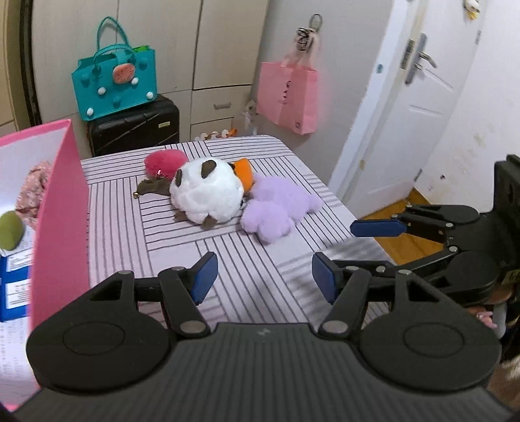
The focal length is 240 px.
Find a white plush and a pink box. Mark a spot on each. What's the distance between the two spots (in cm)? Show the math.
White plush: at (215, 197), depth ≈ 24.8 cm
Pink box: at (60, 258), depth ≈ 13.2 cm
Offset in the image plane ≈ 11.4 cm
Depth offset = 24.8 - 13.2 = 11.6 cm
Total distance = √(offset in the image plane² + depth offset²) = √(11.4² + 11.6²) = 16.3 cm
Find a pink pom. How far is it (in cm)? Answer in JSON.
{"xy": [163, 163], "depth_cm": 29.9}
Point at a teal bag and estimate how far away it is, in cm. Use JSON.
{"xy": [116, 80], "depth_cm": 59.5}
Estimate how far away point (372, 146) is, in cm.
89.1
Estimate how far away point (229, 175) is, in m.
0.258
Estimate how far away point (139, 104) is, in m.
0.755
